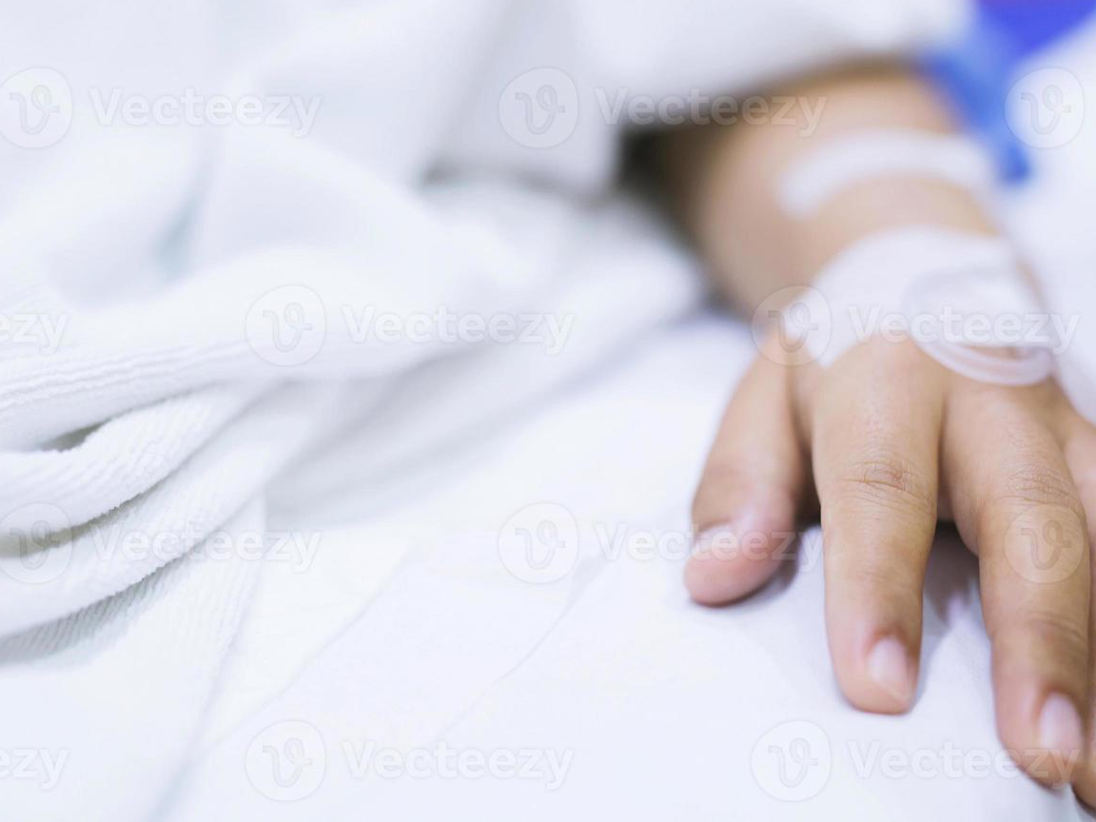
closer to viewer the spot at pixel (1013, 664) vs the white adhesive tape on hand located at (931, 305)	The spot at pixel (1013, 664).
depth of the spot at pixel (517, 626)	27.9 cm.
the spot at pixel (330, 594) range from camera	28.5 cm.
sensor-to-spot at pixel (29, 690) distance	25.5 cm.
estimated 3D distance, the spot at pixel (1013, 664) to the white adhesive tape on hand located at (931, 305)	10.0 cm.
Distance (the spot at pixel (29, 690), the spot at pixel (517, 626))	9.3 cm.
